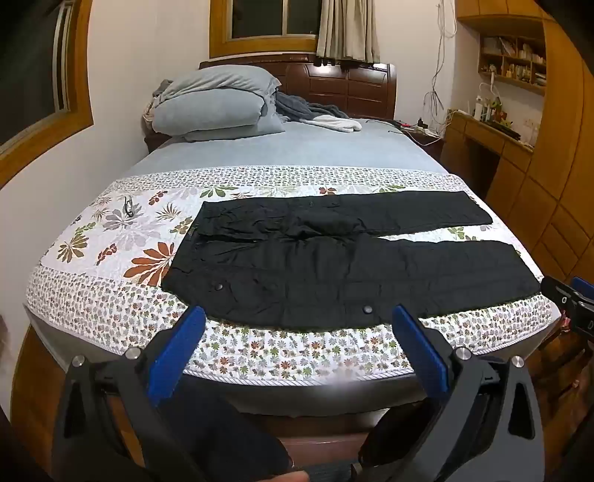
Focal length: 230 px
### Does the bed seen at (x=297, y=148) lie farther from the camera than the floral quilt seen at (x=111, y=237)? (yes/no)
yes

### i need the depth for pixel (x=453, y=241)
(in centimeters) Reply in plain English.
I'd estimate 51.6 centimeters.

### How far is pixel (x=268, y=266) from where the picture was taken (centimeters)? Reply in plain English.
Looks like 44.4 centimeters.

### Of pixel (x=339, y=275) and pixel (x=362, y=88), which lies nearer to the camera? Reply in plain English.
That would be pixel (x=339, y=275).

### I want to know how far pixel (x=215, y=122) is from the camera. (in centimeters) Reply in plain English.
It's about 110.9 centimeters away.

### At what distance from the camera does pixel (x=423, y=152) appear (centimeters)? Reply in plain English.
Approximately 120.2 centimeters.

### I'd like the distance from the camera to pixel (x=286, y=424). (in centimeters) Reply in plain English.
That's 58.7 centimeters.

